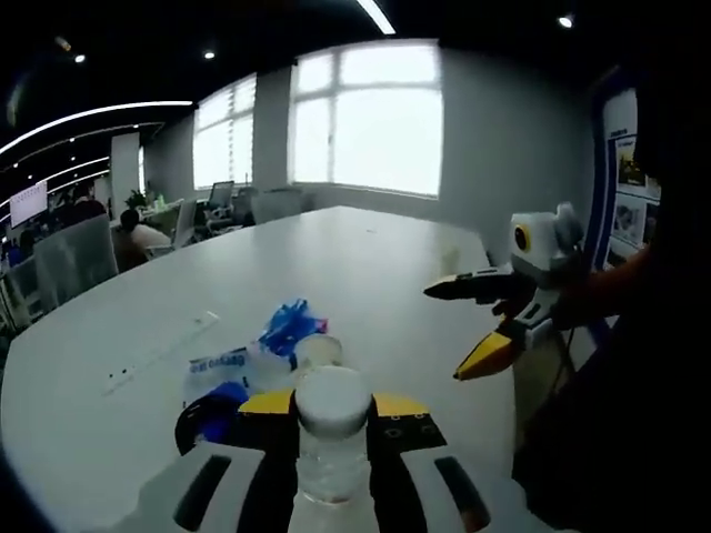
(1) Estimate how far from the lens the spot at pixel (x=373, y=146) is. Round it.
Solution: About 217 cm.
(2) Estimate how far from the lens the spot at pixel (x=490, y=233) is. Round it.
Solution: About 187 cm.
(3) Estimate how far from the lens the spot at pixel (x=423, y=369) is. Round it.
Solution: About 34 cm.
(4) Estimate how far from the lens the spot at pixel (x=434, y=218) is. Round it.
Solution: About 210 cm.
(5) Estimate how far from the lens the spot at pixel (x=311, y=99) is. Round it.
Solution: About 222 cm.
